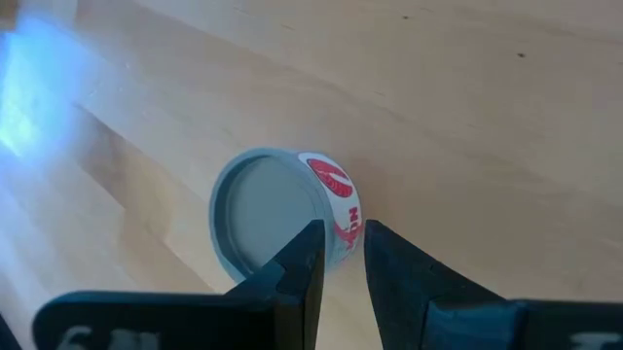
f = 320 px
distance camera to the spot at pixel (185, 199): 210 mm
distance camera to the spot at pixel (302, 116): 162 mm
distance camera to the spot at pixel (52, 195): 306 mm
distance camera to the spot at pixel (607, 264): 107 mm
